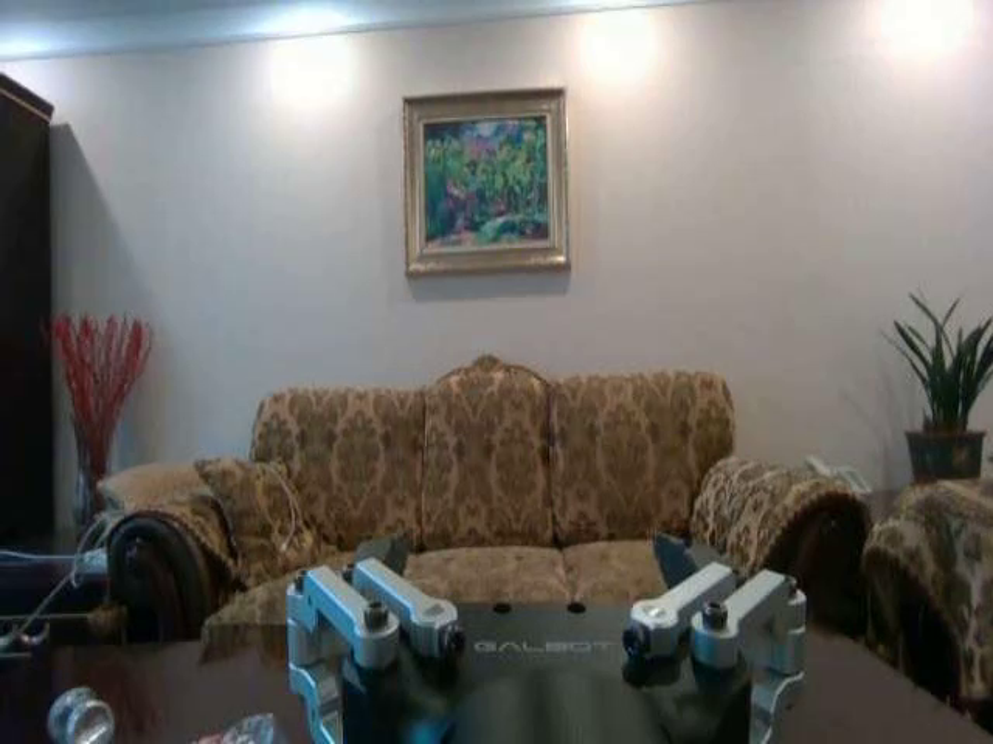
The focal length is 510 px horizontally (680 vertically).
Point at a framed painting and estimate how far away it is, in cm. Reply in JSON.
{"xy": [484, 154], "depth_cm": 240.8}
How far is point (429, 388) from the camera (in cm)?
220.6
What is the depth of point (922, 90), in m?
2.309
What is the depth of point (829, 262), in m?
2.320
